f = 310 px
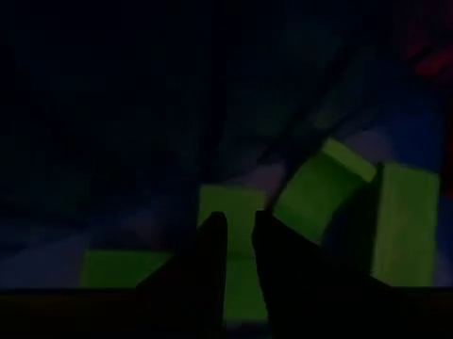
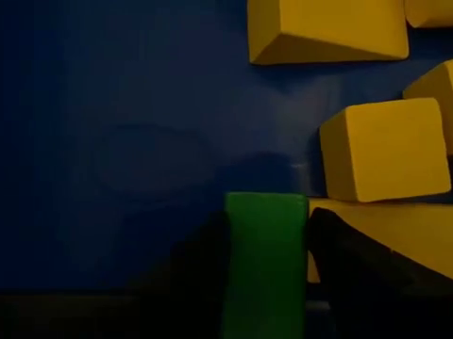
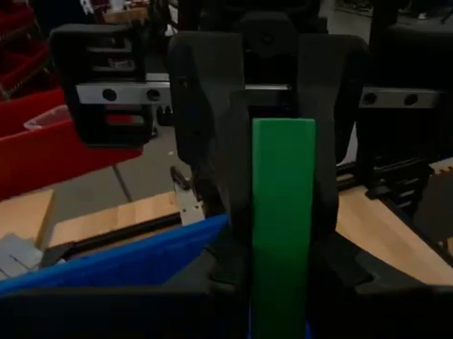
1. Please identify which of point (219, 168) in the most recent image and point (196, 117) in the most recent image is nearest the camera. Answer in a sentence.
Between point (219, 168) in the most recent image and point (196, 117) in the most recent image, the one that comes first in depth is point (219, 168) in the most recent image.
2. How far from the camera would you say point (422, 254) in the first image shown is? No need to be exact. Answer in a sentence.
The image puts point (422, 254) in the first image shown at a depth of 154 millimeters.
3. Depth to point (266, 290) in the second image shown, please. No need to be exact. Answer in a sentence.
The distance between the lens and point (266, 290) in the second image shown is 93 millimeters.
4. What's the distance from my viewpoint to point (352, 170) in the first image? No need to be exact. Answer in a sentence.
From where the picture was taken, point (352, 170) in the first image is about 163 millimeters away.
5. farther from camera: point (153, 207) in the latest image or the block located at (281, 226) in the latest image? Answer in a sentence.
Between point (153, 207) in the latest image and the block located at (281, 226) in the latest image, the object deeper in the scene is point (153, 207) in the latest image.
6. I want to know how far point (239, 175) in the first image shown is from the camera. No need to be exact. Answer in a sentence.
Point (239, 175) in the first image shown sits 181 millimeters from the camera.
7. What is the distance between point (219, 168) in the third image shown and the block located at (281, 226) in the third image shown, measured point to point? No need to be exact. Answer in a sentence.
The distance separating point (219, 168) in the third image shown and the block located at (281, 226) in the third image shown is roughly 31 millimeters.
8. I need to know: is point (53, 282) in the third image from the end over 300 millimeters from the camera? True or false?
false
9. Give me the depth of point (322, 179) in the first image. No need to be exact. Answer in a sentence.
By my estimate, point (322, 179) in the first image is 174 millimeters from the camera.
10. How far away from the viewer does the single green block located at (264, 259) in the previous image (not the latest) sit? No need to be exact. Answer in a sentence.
The camera is separated from the single green block located at (264, 259) in the previous image (not the latest) by 94 millimeters.
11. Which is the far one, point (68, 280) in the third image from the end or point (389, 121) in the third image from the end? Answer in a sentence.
Of point (68, 280) in the third image from the end and point (389, 121) in the third image from the end, the one with the larger depth is point (389, 121) in the third image from the end.
